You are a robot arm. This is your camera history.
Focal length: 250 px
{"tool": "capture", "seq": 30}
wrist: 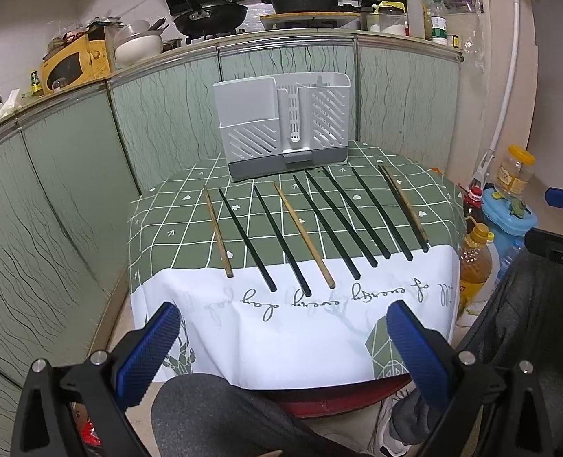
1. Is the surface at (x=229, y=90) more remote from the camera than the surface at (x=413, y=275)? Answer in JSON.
{"answer": true}
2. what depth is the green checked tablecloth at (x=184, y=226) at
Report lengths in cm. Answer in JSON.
{"answer_cm": 36.5}
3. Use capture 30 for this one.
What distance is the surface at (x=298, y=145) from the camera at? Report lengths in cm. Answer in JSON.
{"answer_cm": 45.0}
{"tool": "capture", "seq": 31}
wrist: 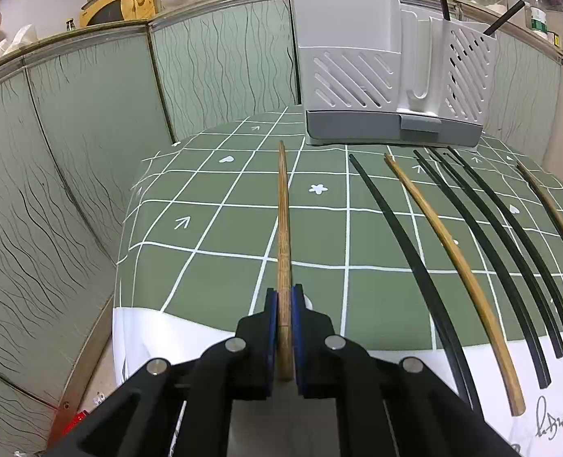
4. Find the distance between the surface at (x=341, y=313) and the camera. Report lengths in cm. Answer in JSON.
{"answer_cm": 11.9}
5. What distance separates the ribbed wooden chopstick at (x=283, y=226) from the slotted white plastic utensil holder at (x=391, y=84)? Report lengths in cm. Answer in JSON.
{"answer_cm": 19.3}
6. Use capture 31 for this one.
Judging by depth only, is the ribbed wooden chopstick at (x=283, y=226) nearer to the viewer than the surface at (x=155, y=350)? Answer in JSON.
{"answer": false}
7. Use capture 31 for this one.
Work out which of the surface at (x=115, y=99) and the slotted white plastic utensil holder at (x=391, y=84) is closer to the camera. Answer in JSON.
{"answer": "slotted white plastic utensil holder at (x=391, y=84)"}
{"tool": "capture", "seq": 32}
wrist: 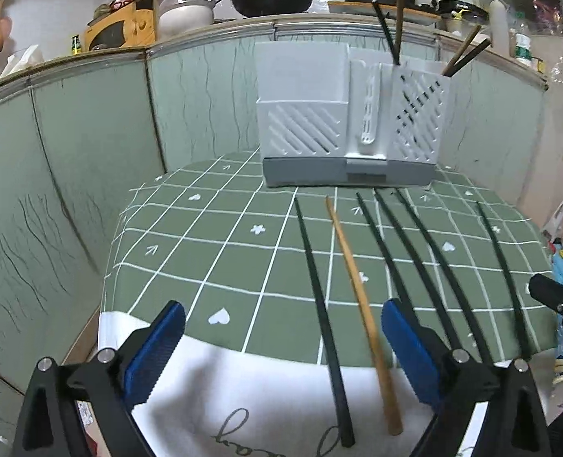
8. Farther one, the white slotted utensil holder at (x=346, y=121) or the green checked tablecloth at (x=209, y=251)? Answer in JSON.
{"answer": "white slotted utensil holder"}
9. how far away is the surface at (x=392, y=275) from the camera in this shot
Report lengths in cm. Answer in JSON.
{"answer_cm": 18.6}
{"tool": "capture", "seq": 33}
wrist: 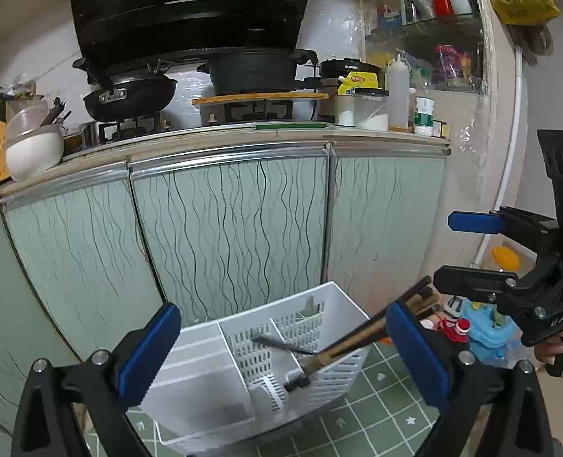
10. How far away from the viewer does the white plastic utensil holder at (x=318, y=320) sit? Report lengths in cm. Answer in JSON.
{"answer_cm": 29.2}
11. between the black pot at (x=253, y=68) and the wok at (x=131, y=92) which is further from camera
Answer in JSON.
{"answer": "black pot"}
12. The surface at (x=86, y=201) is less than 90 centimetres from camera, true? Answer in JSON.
{"answer": true}
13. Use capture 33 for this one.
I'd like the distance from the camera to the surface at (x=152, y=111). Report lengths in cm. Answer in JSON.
{"answer_cm": 65.2}
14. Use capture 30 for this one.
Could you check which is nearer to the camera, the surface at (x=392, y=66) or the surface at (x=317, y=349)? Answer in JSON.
{"answer": "surface at (x=317, y=349)"}
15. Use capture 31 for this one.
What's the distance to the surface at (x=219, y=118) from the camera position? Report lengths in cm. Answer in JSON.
{"answer_cm": 71.4}
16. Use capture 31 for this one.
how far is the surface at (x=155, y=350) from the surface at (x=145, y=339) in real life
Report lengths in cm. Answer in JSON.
{"answer_cm": 1.3}
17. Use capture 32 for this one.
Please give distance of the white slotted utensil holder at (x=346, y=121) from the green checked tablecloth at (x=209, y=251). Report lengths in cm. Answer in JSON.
{"answer_cm": 20.5}
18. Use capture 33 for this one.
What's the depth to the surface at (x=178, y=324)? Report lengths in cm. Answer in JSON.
{"answer_cm": 10.2}
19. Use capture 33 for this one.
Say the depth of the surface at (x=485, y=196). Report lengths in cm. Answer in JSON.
{"answer_cm": 55.6}
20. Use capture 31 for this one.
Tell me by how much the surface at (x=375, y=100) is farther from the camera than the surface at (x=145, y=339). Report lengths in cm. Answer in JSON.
{"answer_cm": 11.2}
